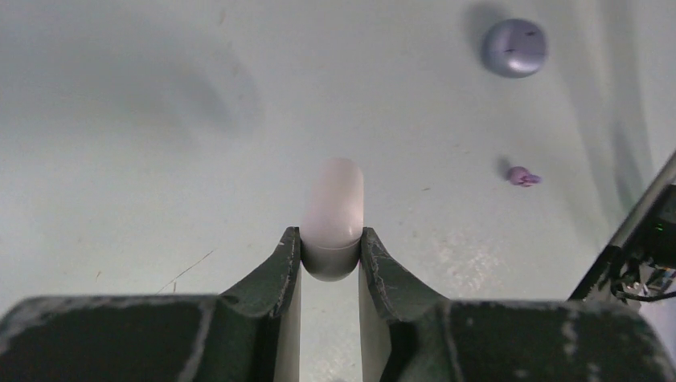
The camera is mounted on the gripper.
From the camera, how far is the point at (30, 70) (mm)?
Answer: That's 158 mm.
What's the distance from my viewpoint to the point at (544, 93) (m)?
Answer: About 0.348 m from the camera.
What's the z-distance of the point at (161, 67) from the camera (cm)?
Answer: That's 18.4 cm.
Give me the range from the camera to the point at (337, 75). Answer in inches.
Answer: The depth is 9.2 in.
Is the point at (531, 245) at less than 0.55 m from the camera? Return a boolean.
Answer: True
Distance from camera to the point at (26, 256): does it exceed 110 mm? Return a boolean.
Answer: True
